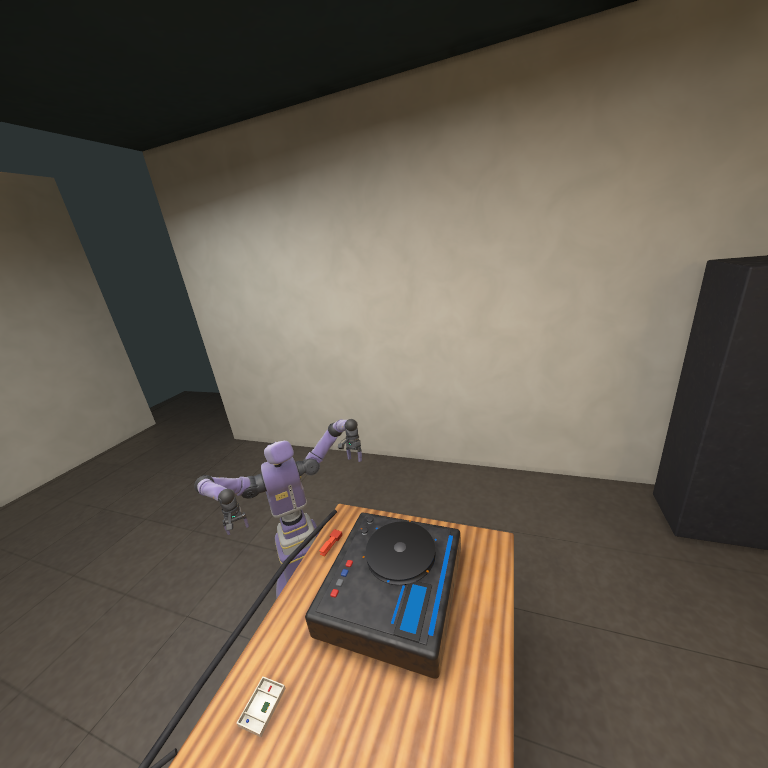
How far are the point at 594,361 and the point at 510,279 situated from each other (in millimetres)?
914

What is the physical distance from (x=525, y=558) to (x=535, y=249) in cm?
219.5

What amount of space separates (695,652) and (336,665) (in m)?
1.89

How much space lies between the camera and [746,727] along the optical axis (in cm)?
147.0

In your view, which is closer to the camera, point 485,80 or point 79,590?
point 485,80

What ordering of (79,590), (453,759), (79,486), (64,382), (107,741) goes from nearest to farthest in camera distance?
(453,759)
(107,741)
(79,590)
(79,486)
(64,382)

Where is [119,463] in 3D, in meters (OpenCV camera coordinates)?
(-3.248, 0.976, 4.160)

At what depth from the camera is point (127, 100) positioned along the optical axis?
2.26m

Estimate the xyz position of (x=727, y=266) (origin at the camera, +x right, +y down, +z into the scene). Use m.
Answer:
(1.901, -0.650, 1.875)

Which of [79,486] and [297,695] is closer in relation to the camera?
[297,695]

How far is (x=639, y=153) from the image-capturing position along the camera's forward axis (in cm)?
208.9

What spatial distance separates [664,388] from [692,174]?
1.41 m

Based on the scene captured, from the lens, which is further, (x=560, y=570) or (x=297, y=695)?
(x=560, y=570)

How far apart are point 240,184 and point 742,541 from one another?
467.1 cm

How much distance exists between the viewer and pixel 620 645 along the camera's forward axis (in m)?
1.80

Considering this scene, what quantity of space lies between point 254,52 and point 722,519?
4.04 meters

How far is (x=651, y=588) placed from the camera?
2061mm

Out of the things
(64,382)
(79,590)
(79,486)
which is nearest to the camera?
(79,590)

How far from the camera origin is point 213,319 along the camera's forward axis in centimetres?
374.2

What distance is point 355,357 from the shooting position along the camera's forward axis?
3330mm

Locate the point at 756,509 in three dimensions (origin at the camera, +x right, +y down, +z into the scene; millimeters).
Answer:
(2336, 787, 2124)

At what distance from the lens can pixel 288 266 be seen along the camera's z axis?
318.5cm

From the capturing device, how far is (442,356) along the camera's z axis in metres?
3.03
